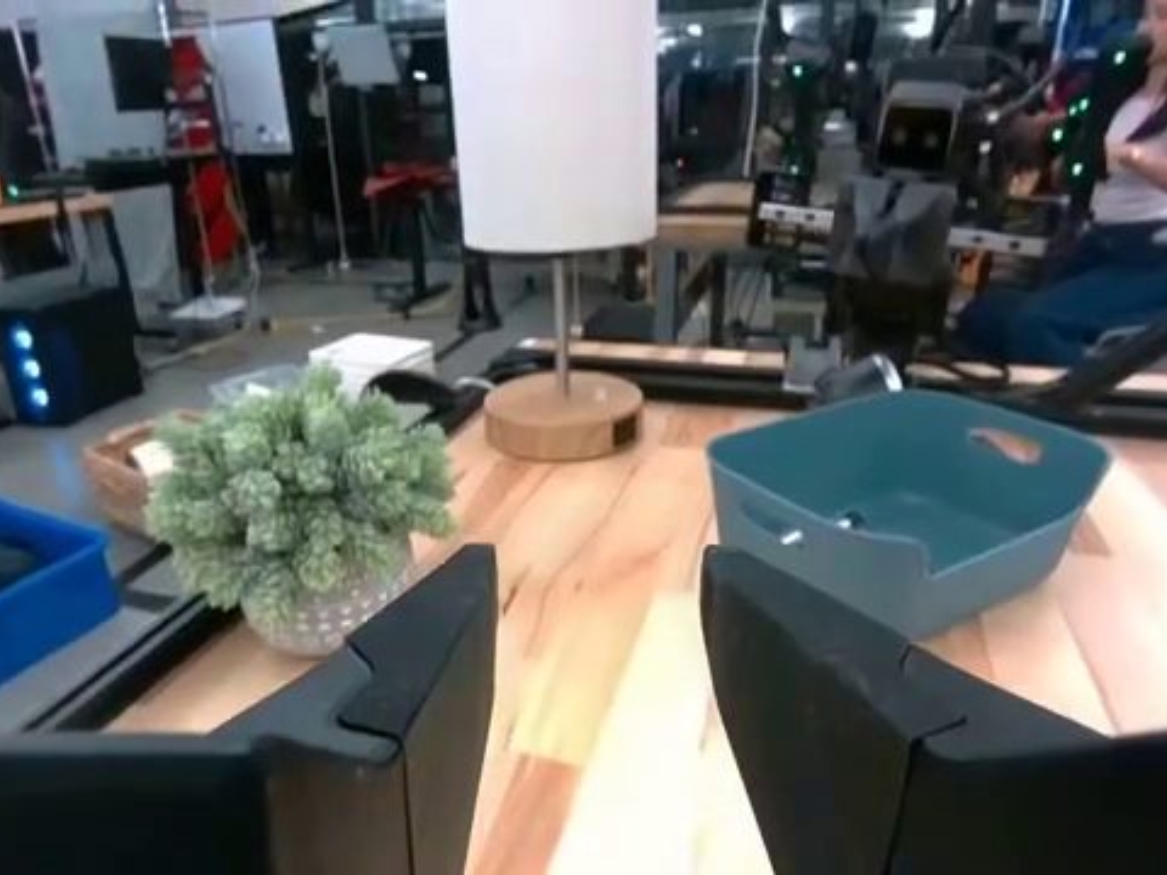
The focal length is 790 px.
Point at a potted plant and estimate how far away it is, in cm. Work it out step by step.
Pixel: (305, 484)
Opposite edges: (219, 607), (360, 397)
Span in the image = √((360 - 219)² + (607 - 397)²) = 253 px
True span ≈ 12.1 cm
Distance from the camera = focal length · true span / span in the image = 790 · 12.1 / 253 = 37.8 cm
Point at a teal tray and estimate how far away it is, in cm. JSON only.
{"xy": [908, 494], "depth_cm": 53.6}
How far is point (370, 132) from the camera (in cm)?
470.2
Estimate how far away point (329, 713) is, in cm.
6.2
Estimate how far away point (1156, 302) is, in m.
2.09
